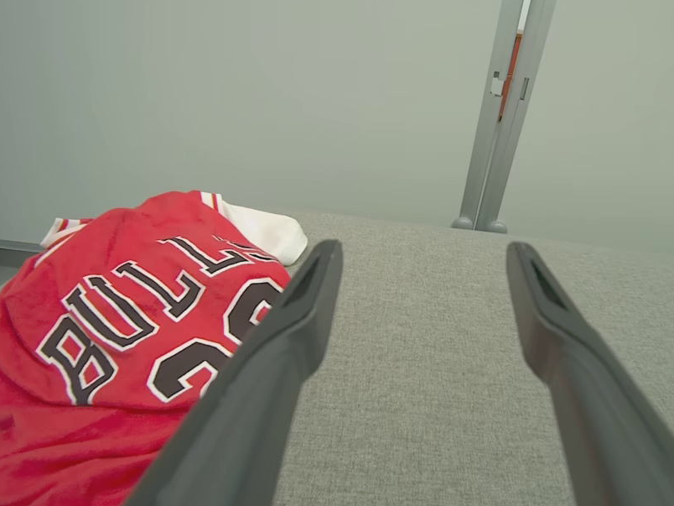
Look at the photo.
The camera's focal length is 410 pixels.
So how far away from us is point (x=303, y=365) in this picture in meters? Just the number.
Answer:
0.083
distance camera point (x=440, y=433)
Give it in meters. Just the number.
Answer:
0.225
distance camera point (x=53, y=133)
Give it in meters. Just the number.
Answer:
0.793
